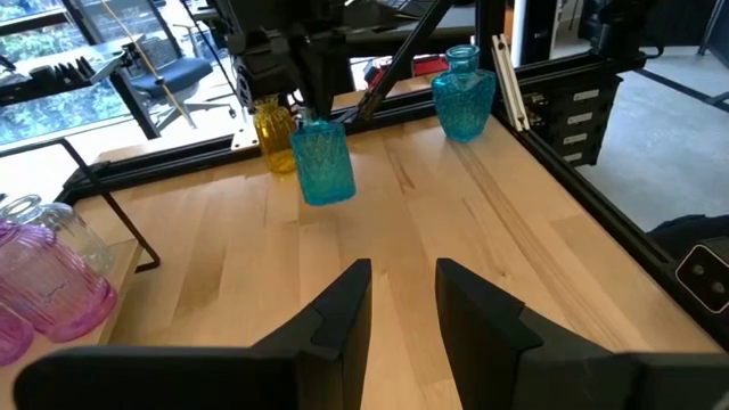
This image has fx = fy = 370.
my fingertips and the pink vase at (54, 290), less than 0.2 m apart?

no

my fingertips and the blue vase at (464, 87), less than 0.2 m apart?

no

